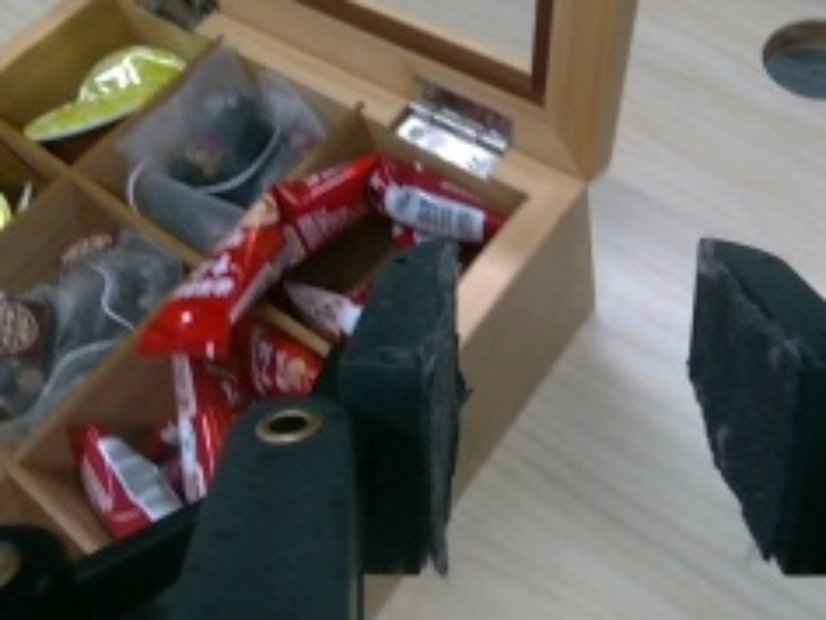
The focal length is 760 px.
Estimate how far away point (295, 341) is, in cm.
20.4
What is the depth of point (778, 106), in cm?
32.1
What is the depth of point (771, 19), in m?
0.350
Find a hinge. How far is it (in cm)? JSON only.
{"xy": [453, 124], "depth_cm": 23.7}
